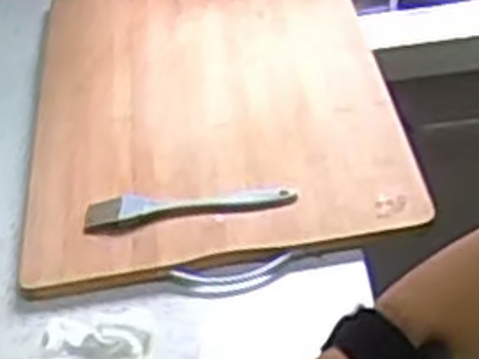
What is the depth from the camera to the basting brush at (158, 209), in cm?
103.9
